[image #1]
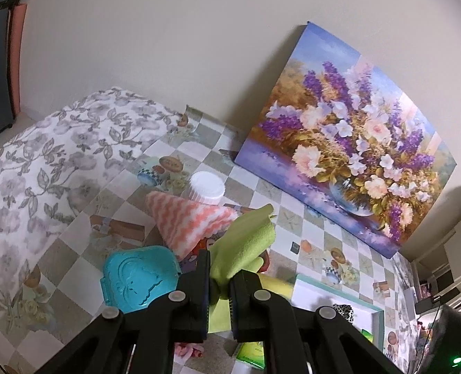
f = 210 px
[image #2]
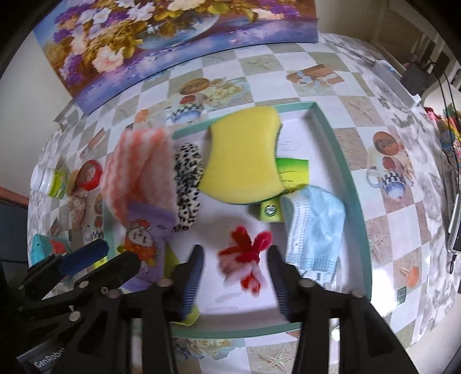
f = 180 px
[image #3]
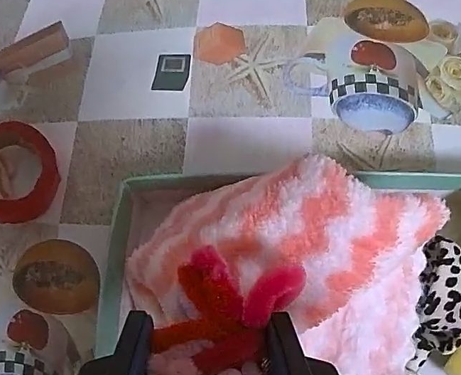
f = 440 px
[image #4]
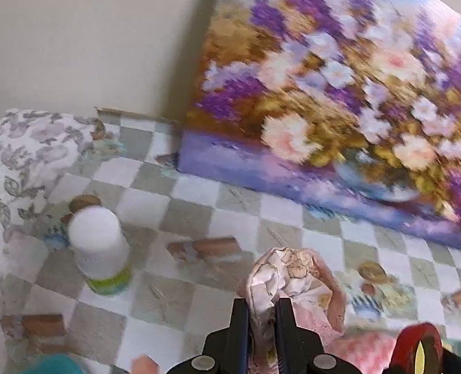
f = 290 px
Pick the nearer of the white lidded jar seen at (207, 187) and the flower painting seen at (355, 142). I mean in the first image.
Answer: The white lidded jar
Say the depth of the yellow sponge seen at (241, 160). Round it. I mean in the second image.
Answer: 0.15 meters
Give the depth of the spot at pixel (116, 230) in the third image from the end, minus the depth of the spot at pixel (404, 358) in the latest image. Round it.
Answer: 0.07 meters
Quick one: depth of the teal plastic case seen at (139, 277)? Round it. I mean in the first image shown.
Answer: 0.18 meters
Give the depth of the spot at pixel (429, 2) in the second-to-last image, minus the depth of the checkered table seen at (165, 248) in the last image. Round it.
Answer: -0.11 meters
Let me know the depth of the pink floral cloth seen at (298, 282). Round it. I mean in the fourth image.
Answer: 0.13 meters
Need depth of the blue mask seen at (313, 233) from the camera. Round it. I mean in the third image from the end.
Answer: 0.14 meters
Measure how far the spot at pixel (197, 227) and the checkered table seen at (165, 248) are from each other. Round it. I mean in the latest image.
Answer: 0.05 meters
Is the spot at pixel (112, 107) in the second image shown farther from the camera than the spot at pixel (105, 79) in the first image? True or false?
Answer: False
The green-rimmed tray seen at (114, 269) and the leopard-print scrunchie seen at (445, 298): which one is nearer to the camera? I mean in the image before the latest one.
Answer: The leopard-print scrunchie
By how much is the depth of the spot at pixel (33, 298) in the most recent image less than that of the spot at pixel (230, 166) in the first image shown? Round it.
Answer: 0.23 meters
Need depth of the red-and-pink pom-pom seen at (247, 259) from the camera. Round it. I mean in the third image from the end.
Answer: 0.16 meters
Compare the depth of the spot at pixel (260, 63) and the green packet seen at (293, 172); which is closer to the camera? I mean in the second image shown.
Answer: The green packet seen at (293, 172)
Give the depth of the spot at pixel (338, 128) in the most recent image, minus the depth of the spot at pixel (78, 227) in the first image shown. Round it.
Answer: 0.14 meters
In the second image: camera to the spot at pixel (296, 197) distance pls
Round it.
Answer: 0.14 meters
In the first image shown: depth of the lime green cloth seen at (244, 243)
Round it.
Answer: 0.11 meters
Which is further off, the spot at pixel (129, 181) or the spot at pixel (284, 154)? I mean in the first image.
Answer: The spot at pixel (284, 154)
